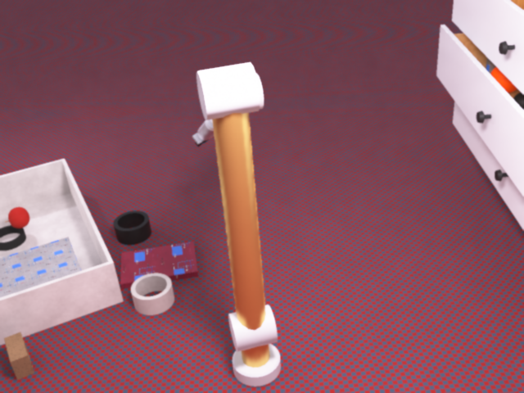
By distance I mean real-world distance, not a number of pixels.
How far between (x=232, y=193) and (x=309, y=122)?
130.1 cm

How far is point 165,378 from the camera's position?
4.305 ft

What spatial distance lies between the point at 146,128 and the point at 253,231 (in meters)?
1.360

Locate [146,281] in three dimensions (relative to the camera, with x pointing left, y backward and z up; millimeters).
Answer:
(283, -1530, -207)

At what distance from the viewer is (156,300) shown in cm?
146.0

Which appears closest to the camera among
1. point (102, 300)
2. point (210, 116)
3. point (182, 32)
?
point (210, 116)

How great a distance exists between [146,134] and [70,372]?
1.134 m

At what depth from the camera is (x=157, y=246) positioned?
1710 millimetres

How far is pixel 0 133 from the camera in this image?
2.410 m

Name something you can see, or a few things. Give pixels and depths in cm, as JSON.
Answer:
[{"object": "book", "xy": [159, 262], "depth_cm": 162.4}]

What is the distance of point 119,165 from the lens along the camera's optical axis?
2119mm

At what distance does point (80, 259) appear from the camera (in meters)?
1.681

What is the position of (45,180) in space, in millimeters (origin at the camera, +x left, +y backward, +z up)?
(666, -1929, 49)

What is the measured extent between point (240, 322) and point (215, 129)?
42.3 cm

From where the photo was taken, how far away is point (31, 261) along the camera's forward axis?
1.577 metres

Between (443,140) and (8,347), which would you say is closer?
(8,347)

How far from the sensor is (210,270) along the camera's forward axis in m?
1.606
